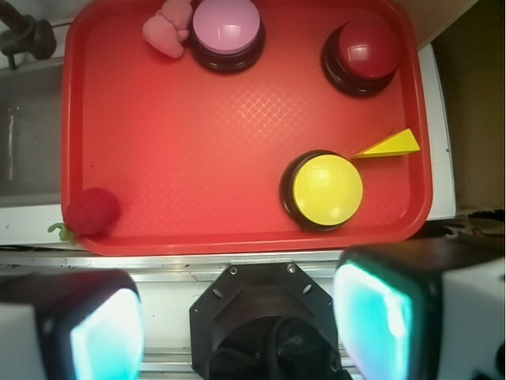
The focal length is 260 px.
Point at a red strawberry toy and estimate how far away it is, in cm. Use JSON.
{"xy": [92, 210], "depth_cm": 26.1}
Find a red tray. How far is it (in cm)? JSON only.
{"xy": [183, 158], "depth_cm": 29.2}
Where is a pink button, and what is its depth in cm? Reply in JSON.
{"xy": [228, 30], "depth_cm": 26.5}
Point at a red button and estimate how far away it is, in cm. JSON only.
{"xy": [365, 51], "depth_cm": 26.5}
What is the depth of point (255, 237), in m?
0.283
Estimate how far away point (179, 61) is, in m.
0.297
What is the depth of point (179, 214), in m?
0.290
